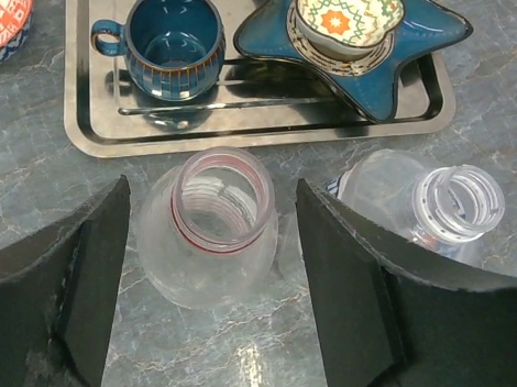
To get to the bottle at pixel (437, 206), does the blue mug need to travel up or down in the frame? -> down
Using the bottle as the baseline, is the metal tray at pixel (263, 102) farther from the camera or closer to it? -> farther
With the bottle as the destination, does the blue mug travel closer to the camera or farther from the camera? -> closer
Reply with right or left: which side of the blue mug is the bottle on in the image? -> right
